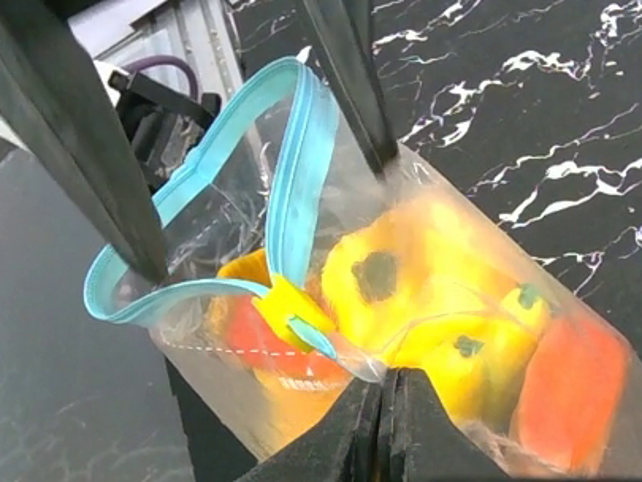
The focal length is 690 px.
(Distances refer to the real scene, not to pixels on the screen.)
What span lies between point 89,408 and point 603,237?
1.313ft

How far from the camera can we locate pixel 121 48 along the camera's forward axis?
0.77 m

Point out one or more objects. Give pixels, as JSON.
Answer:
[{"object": "food", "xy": [417, 289]}, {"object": "zipper", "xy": [297, 168]}]

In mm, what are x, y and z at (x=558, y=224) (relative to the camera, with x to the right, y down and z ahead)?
(155, -11, 432)

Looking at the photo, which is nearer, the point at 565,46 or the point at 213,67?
the point at 565,46

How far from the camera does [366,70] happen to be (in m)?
0.13

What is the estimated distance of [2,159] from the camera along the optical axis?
774 mm

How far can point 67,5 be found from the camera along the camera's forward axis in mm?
179

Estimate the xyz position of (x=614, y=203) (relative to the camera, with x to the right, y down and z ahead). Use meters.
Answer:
(0.187, -0.025, 0.421)

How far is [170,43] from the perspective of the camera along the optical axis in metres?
0.73

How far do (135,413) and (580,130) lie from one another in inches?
14.98

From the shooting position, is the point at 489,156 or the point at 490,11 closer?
the point at 489,156

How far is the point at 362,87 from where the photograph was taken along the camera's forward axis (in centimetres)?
13.0

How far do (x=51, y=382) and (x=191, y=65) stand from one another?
0.32 meters

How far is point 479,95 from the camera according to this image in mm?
514

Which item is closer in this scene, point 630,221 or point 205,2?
point 630,221

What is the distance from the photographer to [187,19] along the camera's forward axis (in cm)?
74.0

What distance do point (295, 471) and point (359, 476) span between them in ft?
0.05
